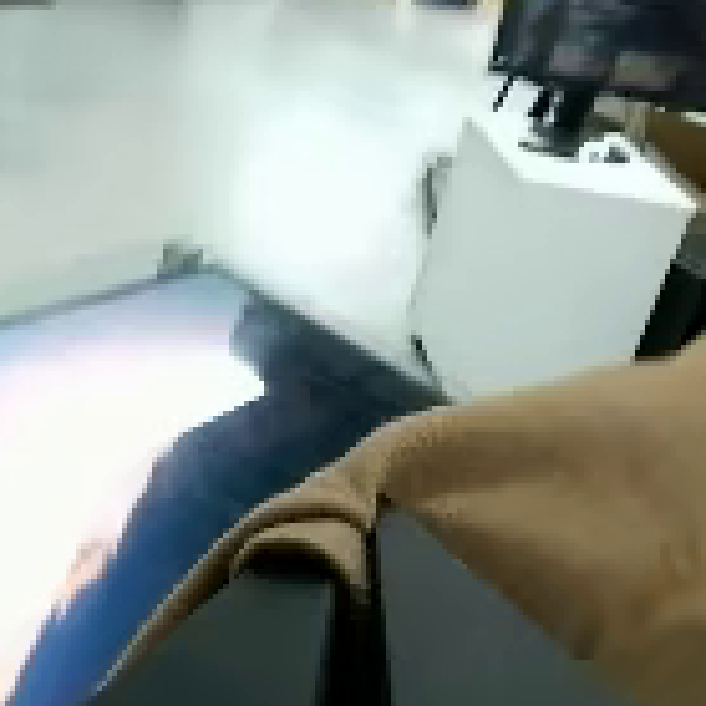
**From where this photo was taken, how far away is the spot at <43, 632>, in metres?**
0.951 metres

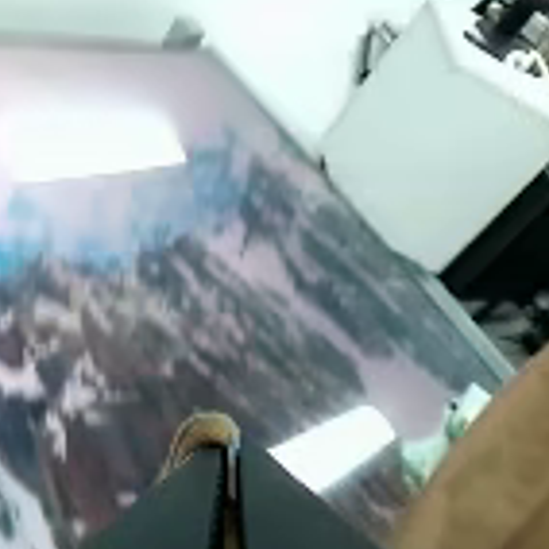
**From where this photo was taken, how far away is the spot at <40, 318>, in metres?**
0.864 metres

